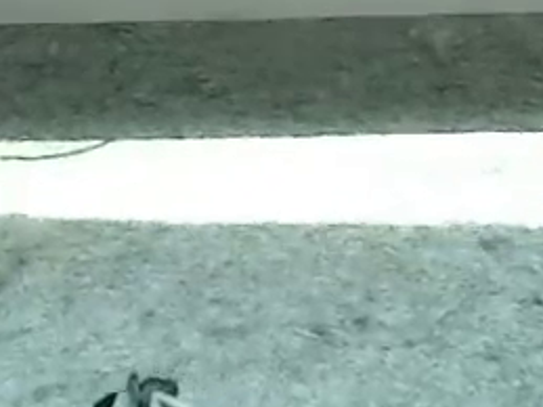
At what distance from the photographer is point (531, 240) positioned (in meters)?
0.335

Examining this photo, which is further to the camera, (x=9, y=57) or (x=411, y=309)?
(x=9, y=57)

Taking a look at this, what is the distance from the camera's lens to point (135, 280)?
1.014ft

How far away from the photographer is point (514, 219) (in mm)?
345

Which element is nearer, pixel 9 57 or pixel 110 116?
pixel 110 116

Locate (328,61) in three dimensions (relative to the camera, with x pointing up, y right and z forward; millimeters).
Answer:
(63, 25, 433)

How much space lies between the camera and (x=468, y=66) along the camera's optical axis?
0.433 metres

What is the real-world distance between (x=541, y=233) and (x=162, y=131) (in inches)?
5.92

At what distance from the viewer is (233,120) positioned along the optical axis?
1.282 ft

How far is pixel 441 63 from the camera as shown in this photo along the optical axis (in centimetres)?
43.4

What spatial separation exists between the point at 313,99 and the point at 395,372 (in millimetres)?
157

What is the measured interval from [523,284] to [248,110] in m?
0.139

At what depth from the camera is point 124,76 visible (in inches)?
16.43

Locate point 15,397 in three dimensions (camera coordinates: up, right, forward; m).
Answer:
(-0.056, -0.074, 0.265)

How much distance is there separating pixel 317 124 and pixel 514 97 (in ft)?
0.286

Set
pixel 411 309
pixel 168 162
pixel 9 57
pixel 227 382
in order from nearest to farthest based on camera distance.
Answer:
pixel 227 382
pixel 411 309
pixel 168 162
pixel 9 57

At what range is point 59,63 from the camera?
16.68 inches

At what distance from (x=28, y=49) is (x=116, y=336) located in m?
0.195

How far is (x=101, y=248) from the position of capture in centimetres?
32.2

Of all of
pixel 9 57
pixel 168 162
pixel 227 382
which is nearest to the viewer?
pixel 227 382

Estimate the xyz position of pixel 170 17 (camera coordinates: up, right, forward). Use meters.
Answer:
(0.090, -0.049, 0.462)

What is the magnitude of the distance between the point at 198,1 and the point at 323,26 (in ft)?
0.202
